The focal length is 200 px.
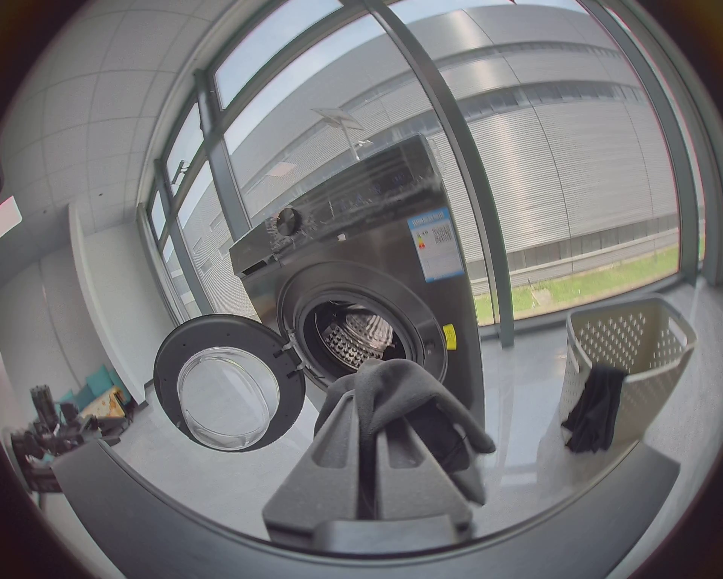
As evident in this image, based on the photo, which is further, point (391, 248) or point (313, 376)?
point (313, 376)

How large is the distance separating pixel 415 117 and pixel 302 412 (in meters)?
1.561

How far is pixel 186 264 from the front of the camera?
1.984m

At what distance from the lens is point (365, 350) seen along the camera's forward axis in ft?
2.317

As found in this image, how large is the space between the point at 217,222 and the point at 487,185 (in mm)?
1957

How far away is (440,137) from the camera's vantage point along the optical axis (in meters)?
0.686

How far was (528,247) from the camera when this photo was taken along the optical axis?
0.728m

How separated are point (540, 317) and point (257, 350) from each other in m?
1.253

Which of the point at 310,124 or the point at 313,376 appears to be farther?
the point at 310,124

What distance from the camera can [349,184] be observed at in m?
0.313

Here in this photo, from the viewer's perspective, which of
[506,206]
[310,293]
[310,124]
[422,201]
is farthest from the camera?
[310,124]

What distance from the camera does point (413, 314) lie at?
368 millimetres

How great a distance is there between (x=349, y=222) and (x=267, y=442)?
0.686 meters

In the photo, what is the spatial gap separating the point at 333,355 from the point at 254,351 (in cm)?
24.5

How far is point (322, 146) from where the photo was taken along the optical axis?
92.5 centimetres

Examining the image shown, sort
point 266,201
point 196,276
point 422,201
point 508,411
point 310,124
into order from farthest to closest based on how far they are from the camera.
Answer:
point 196,276 → point 266,201 → point 310,124 → point 508,411 → point 422,201

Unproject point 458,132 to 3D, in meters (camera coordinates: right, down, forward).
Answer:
(0.368, -0.595, 0.568)

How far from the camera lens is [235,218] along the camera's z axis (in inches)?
49.52

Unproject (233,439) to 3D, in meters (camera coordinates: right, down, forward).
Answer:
(-0.366, 0.431, 0.410)

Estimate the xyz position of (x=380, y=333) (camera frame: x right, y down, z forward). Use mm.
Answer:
(74, 174, 760)

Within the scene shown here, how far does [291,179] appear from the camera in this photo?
107.9 cm

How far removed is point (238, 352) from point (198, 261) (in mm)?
2221

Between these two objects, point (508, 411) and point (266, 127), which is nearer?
point (508, 411)
